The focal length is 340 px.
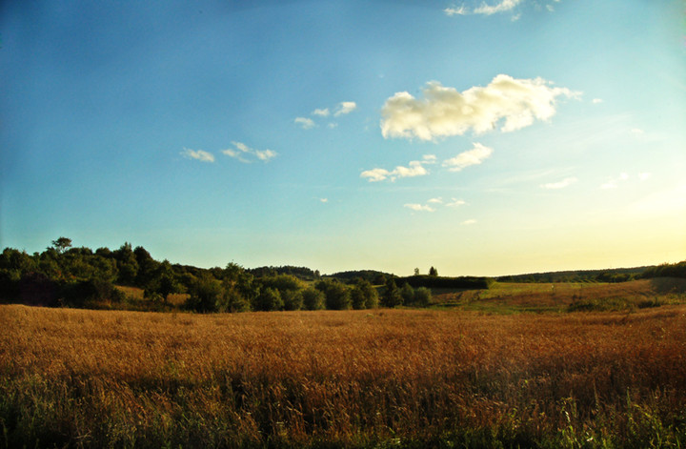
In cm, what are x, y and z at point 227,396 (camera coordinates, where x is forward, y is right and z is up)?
(540, -182, -270)

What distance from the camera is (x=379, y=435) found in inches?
154

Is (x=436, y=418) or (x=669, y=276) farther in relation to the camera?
(x=669, y=276)

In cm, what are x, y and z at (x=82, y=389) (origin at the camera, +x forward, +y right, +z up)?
(566, -430, -272)

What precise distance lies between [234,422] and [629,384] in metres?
5.91

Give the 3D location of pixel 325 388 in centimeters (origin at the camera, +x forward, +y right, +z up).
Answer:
(504, -26, -241)

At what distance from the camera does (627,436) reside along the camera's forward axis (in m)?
3.59

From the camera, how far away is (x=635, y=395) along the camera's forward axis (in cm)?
452

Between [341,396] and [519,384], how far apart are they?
8.96 feet

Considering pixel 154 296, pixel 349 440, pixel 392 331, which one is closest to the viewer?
pixel 349 440

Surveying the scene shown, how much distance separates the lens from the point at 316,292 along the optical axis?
214 ft

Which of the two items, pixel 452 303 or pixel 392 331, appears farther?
pixel 452 303

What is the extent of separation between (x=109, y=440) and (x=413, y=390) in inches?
151

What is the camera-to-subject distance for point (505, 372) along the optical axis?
5555mm

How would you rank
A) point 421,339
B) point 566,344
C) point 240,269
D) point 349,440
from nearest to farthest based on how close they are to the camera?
point 349,440 → point 566,344 → point 421,339 → point 240,269

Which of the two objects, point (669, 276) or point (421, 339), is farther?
point (669, 276)

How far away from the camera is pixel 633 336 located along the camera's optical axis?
29.6ft

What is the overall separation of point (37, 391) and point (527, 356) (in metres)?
8.47

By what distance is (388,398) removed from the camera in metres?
5.09

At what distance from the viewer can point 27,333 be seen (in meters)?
11.3

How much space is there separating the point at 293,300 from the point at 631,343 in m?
53.6

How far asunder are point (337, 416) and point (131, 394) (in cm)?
319

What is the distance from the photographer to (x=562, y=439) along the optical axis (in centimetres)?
346
